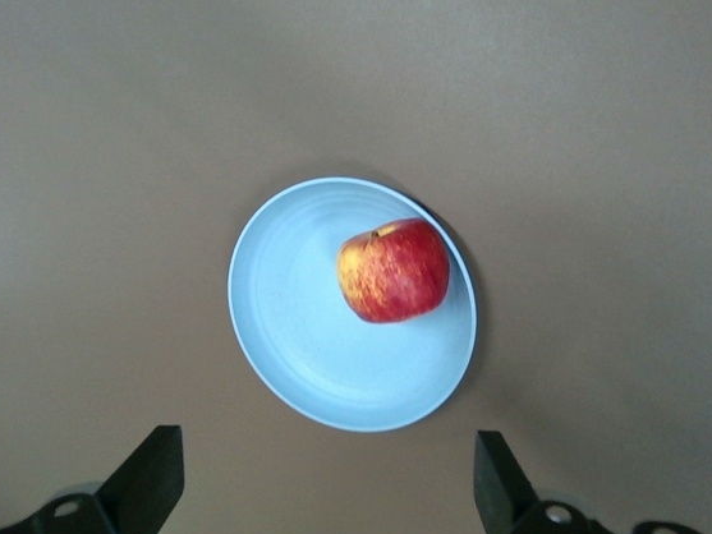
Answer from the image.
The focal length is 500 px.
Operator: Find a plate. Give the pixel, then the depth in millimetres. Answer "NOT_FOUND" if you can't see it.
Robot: (306, 344), 411 mm
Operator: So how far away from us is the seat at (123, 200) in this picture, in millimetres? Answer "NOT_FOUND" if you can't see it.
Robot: NOT_FOUND
